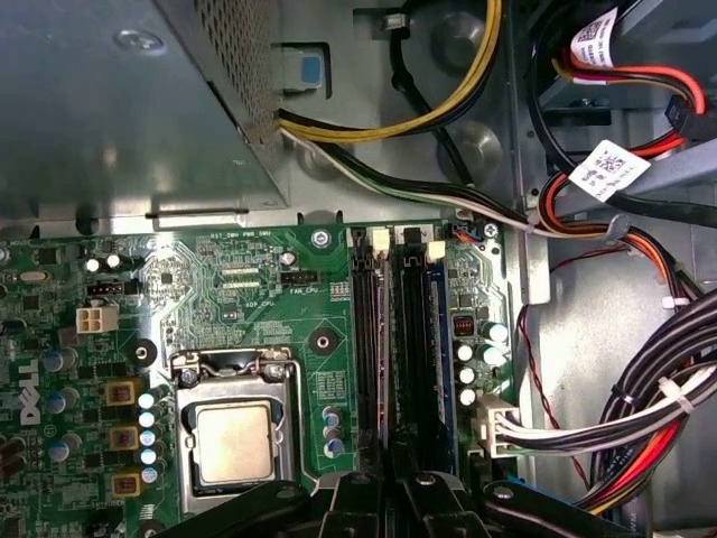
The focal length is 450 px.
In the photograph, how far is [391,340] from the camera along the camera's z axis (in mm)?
178

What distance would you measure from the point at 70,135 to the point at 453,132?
155 millimetres

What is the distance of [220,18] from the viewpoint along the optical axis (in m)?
0.08

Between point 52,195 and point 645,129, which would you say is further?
point 645,129

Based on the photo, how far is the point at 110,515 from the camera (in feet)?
0.59

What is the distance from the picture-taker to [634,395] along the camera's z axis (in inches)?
5.73

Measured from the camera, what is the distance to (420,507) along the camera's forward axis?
9.3 cm

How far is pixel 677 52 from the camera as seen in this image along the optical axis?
14.9 centimetres

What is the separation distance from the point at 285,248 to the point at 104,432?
10.6 cm

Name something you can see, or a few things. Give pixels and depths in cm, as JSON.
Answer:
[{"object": "metal drive cage", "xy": [124, 101], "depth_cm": 7.7}]

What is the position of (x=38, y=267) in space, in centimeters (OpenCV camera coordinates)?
(-13.2, -0.3, 18.2)

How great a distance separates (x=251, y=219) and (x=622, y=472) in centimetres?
16.5

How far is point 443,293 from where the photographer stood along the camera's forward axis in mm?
169

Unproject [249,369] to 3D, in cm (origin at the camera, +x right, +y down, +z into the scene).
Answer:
(-4.4, 3.9, 18.2)

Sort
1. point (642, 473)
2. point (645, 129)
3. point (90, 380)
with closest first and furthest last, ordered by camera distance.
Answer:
point (642, 473)
point (90, 380)
point (645, 129)

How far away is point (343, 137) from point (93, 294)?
121mm

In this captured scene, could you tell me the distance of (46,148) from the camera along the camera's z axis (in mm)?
99

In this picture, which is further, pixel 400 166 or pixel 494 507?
pixel 400 166
